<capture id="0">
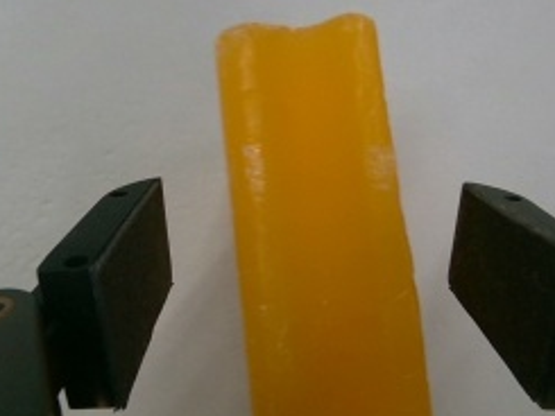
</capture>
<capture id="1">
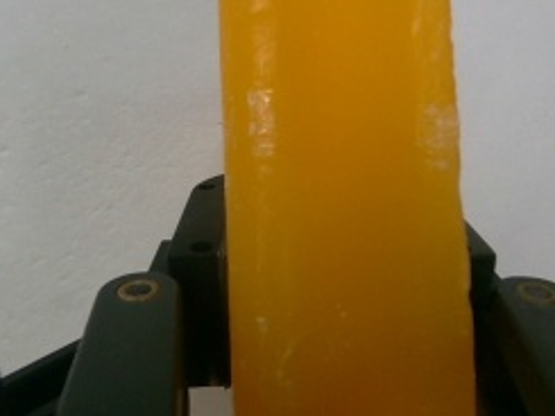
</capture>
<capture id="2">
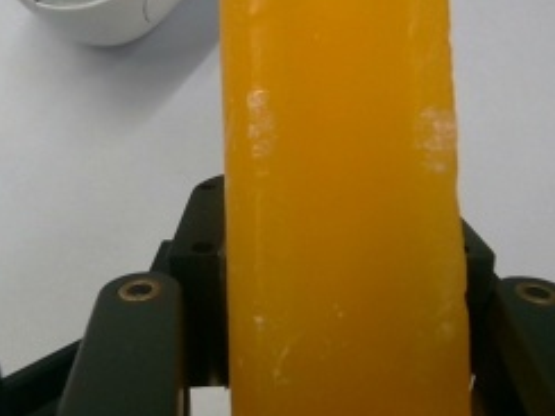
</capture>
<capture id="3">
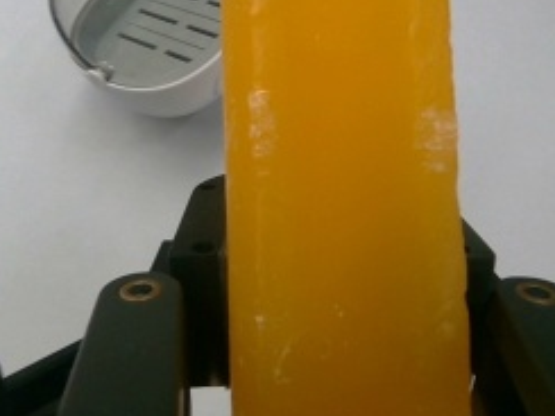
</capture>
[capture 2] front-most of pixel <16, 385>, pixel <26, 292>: pixel <16, 385>
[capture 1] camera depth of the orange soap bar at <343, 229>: 2.8 inches
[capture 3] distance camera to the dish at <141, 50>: 8.6 inches
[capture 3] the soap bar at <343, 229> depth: 2.8 inches
